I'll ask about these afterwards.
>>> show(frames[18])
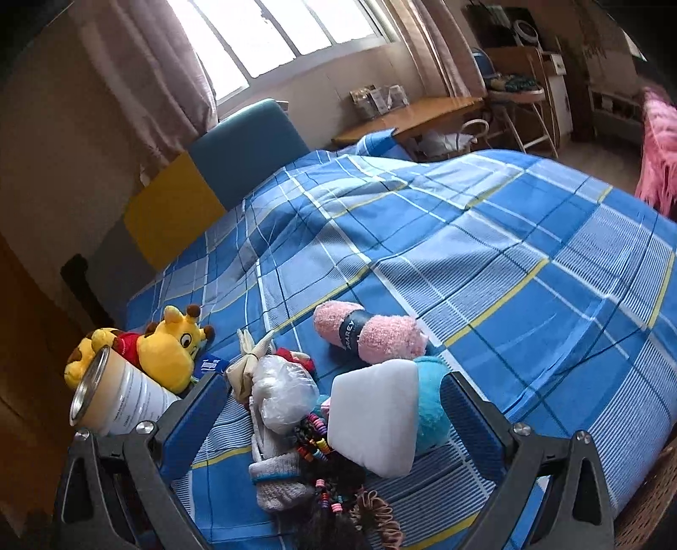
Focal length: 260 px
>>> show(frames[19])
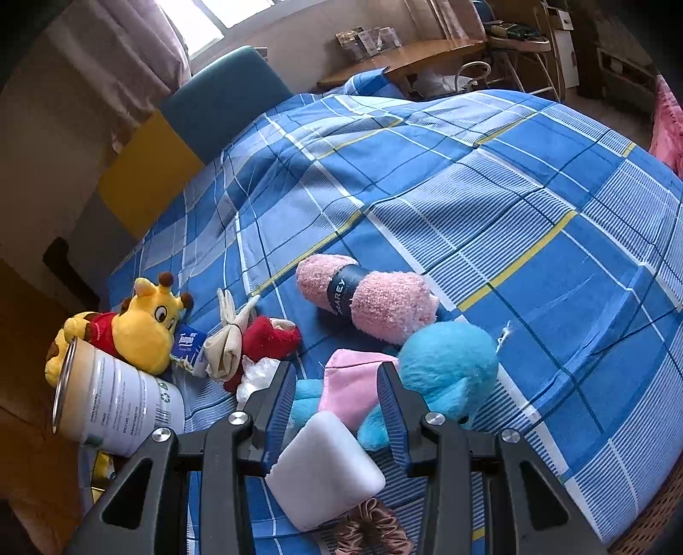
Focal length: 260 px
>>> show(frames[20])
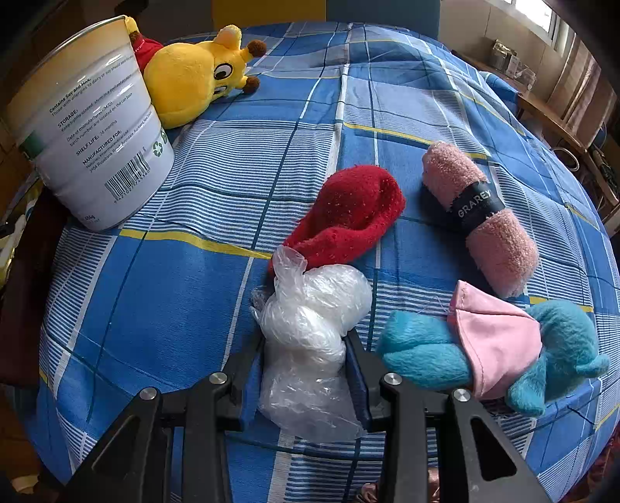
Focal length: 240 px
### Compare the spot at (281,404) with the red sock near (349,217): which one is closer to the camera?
the spot at (281,404)

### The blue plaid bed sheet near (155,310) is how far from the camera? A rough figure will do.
~127 mm

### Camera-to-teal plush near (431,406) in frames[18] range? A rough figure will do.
~136 mm

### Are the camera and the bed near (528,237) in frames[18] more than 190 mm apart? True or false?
true

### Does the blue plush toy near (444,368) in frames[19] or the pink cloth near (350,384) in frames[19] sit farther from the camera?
the pink cloth

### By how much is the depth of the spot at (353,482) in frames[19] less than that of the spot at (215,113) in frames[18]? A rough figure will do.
678 mm

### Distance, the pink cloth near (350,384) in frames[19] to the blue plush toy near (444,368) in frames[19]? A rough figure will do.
~69 mm

